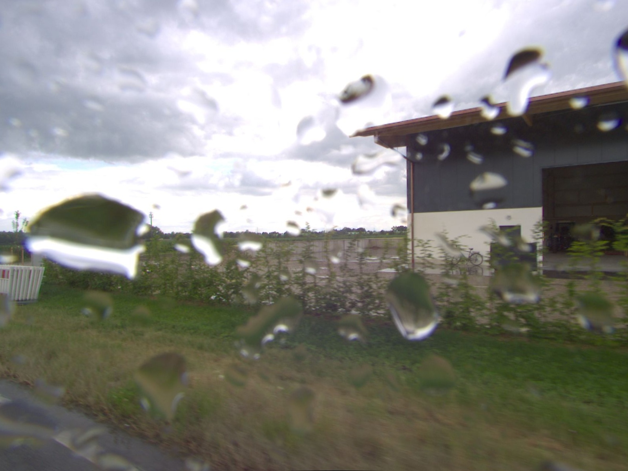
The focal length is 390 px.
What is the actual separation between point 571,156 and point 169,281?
19.5m

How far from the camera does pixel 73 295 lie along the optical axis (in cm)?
1296

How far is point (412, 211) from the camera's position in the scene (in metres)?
23.6

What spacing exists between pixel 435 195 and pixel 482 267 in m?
4.91

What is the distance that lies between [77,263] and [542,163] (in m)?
21.7

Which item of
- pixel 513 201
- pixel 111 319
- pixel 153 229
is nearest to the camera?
pixel 111 319

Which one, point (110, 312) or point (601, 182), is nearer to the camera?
point (110, 312)

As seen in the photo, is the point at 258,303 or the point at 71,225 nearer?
the point at 258,303

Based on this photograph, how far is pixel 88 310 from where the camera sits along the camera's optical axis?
1096 centimetres

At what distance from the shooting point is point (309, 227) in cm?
861

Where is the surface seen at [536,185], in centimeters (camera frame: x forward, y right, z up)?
(1989, 1182, 256)

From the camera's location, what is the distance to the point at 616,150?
17.9 m

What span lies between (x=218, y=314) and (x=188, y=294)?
74.4 inches

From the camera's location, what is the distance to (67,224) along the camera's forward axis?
1479 cm

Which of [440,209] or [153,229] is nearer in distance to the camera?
[153,229]

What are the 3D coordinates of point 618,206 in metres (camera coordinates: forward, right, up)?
(34.83, 28.70, 2.60)

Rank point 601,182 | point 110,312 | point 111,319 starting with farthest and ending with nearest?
point 601,182 > point 110,312 > point 111,319

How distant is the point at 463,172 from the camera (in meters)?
22.0

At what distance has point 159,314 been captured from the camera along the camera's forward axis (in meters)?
9.82

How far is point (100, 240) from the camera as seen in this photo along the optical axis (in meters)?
14.2

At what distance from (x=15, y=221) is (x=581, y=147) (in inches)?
1258

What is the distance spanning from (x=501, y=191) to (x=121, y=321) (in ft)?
63.9

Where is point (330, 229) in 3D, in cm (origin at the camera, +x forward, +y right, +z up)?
(795, 34, 12)
